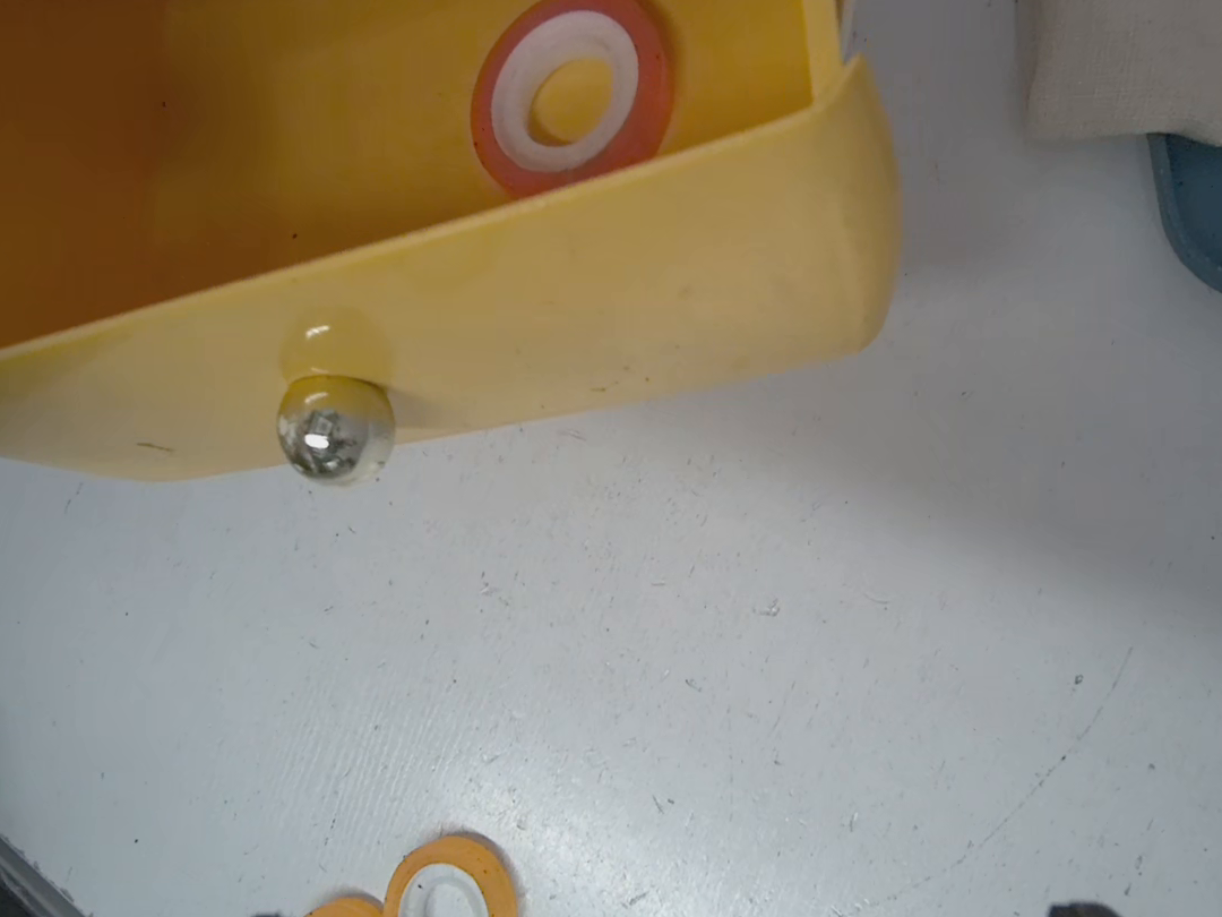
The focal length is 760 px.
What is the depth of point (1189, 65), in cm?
22.3
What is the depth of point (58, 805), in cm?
34.8
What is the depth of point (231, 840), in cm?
31.4
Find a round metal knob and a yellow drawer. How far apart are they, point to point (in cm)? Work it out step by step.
Round metal knob: pixel (337, 413), depth ≈ 15.1 cm
Yellow drawer: pixel (51, 130), depth ≈ 21.6 cm
Difference in the image plane ≈ 13.4 cm
Depth difference = 21.6 - 15.1 = 6.5 cm
Total distance = sqrt(difference in the image plane^2 + depth difference^2) = sqrt(13.4^2 + 6.5^2) = 14.9 cm
